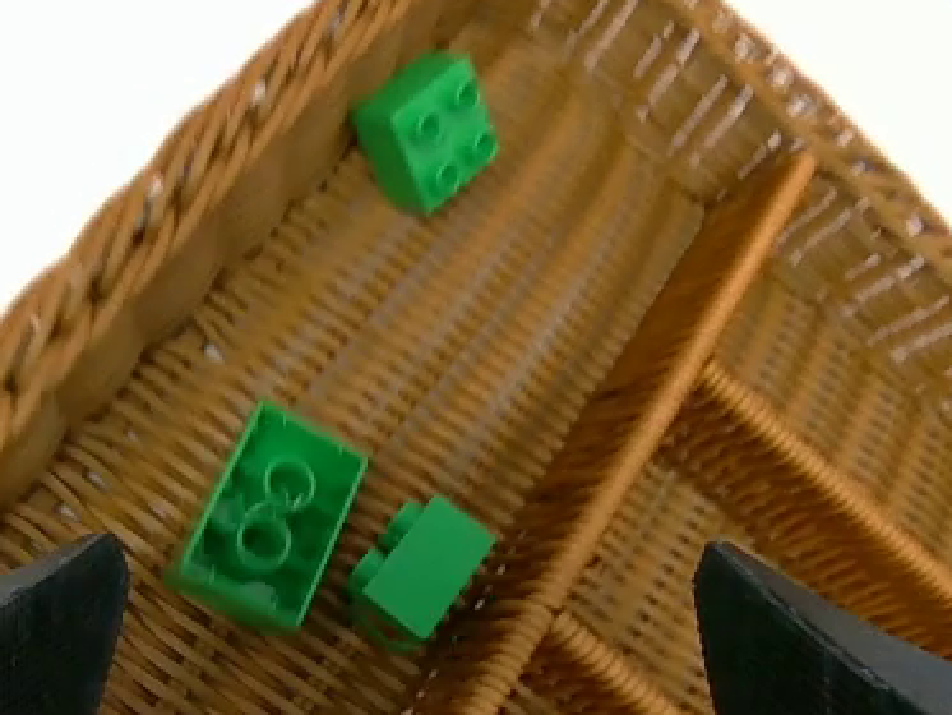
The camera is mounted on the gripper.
Which side of centre, left or right, is the only one the green legos is present in? -> Left.
Should the operator aim the camera further right or left to push the brown woven tray @ 67,317 out of the frame sooner? -> Right.
If this photo were rotated 90 degrees clockwise, would the green legos end up nearer the bottom or top? -> Top.
